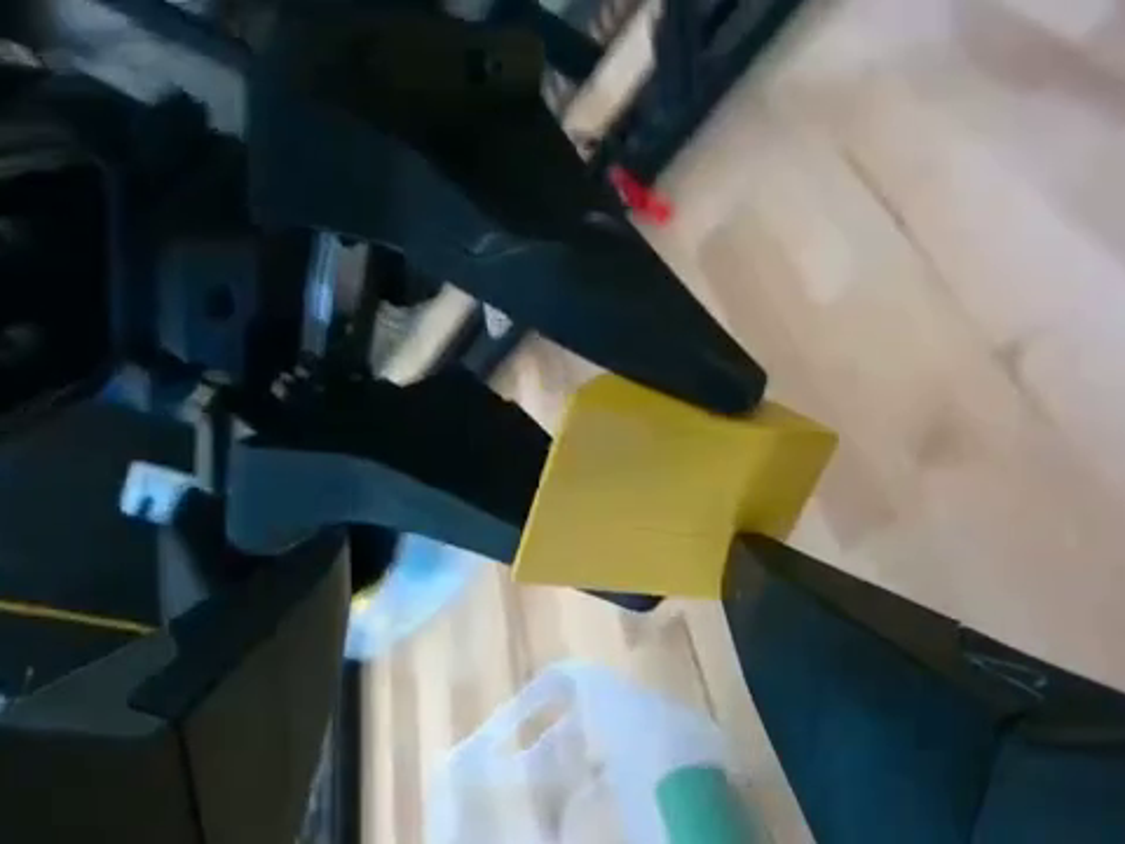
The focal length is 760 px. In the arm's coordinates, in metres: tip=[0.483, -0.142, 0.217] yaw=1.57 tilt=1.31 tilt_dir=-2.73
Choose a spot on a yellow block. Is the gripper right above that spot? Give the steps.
Yellow block: at (669, 477)
Spot straight below the gripper: (545, 564)
Gap right in the picture ~ 0.021 m
Gap up in the picture ~ 0.005 m
Picture right, in the arm's axes = (cos(yaw), sin(yaw)) = (cos(1.57), sin(1.57)) = (0.001, 1.000)
Picture up, in the arm's axes = (-sin(yaw), cos(yaw)) = (-1.000, 0.001)
Move = gap right * picture right + gap up * picture up = 0.021 * (0.001, 1.000) + 0.005 * (-1.000, 0.001) = (-0.005, 0.021) m
New position = tip + move = (0.483, -0.142) + (-0.005, 0.021) = (0.478, -0.121) m
Length of the move = sqrt((-0.005)**2 + 0.021**2) = 0.022 m
Lined up (within 0.02 m)? 0.022 >= 0.02, so no
